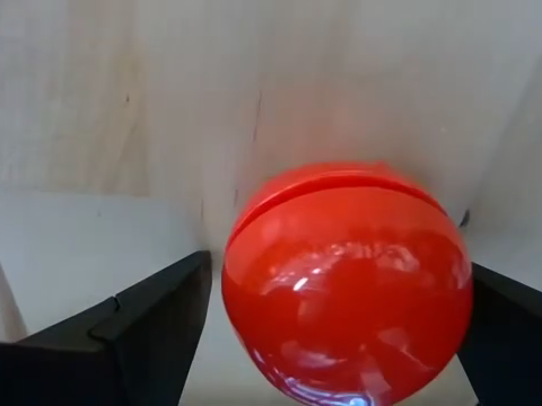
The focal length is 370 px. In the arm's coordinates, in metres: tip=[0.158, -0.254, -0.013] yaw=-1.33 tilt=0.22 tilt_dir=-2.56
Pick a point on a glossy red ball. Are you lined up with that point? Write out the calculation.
Glossy red ball: at (346, 282)
Going straight down, the gripper lands at: (328, 261)
Offset right in the picture ≈ -0.004 m
Offset up in the picture ≈ 0.028 m (measured parallel to the ground, though from here the point appears below the landing spot)
Picture right, in the arm's axes = (cos(yaw), sin(yaw)) = (cos(-1.33), sin(-1.33)) = (0.238, -0.971)
Picture up, in the arm's axes = (-sin(yaw), cos(yaw)) = (0.971, 0.238)
Move = offset right × picture right + offset up × picture up = -0.004 × (0.238, -0.971) + 0.028 × (0.971, 0.238) = (0.026, 0.011) m
Target = tip + move = (0.158, -0.254) + (0.026, 0.011) = (0.184, -0.243) m
Length of the move = √(0.026² + 0.011²) = 0.028 m
Lined up (within 0.02 m)? 0.028 ≥ 0.02, so no
